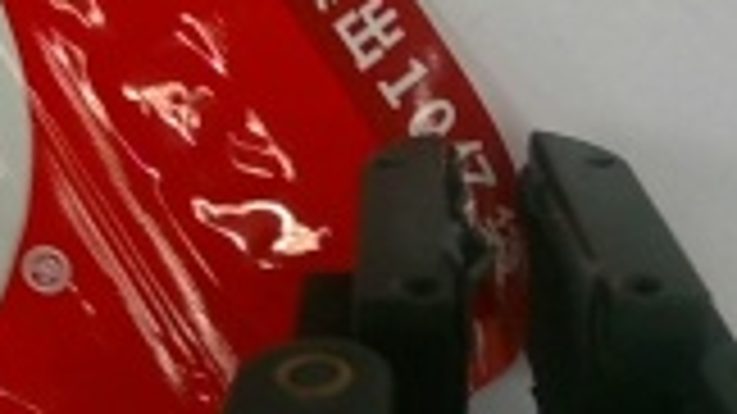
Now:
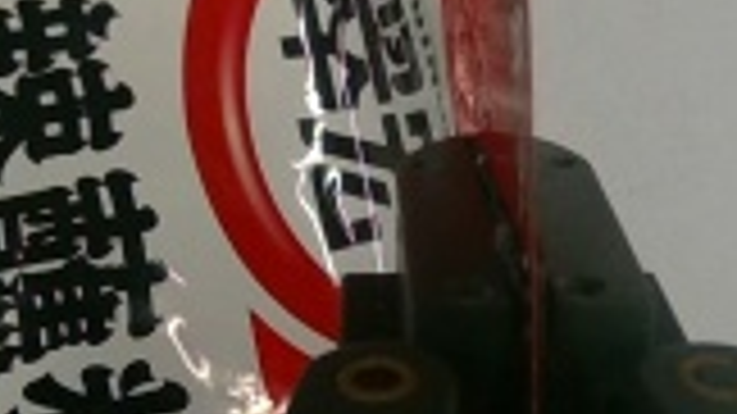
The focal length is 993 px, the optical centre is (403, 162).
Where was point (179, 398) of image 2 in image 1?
out of view
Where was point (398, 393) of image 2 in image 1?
on the gripper
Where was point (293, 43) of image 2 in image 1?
out of view
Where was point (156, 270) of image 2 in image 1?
out of view
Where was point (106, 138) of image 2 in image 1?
out of view
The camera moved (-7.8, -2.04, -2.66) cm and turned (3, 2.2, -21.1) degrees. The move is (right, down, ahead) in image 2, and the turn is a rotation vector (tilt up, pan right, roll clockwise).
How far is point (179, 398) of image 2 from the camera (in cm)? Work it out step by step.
Same point in image 1: out of view, so can't triangulate
Depth by eye ≈ 14.2 cm
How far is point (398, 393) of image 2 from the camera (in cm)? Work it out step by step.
Same point in image 1: it moves with the camera, so can't triangulate
Depth by eye ≈ 7.2 cm
